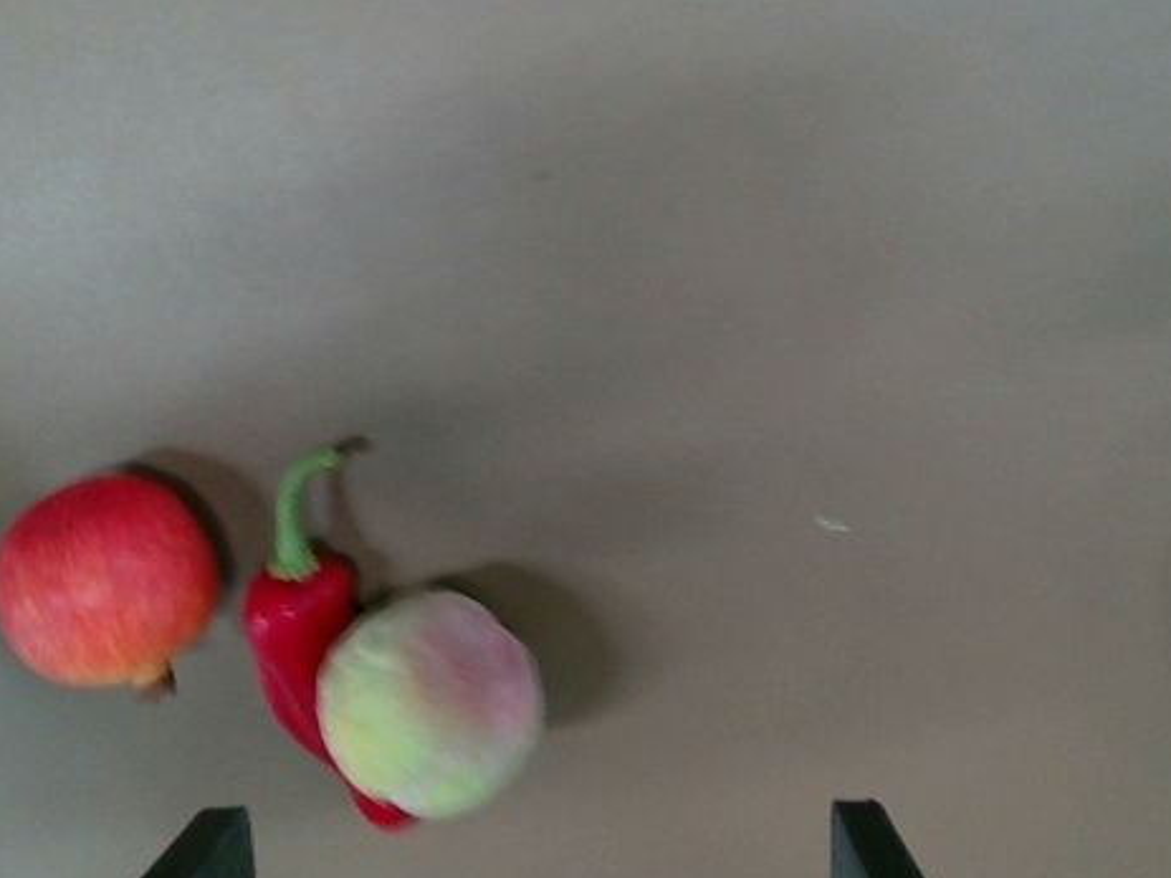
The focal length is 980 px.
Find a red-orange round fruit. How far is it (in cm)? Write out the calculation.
Location: (104, 575)
Opposite edges: (95, 684), (116, 473)
Size in pixels = sqrt((116 - 95)**2 + (684 - 473)**2) = 212 px
True size ~ 7.9 cm
Distance from the camera = focal length * true size / size in pixels = 980 * 7.9 / 212 = 36.5 cm
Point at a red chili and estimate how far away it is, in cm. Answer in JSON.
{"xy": [302, 605], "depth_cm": 36.6}
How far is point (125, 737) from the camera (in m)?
0.463
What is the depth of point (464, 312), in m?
0.331
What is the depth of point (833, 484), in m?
0.329
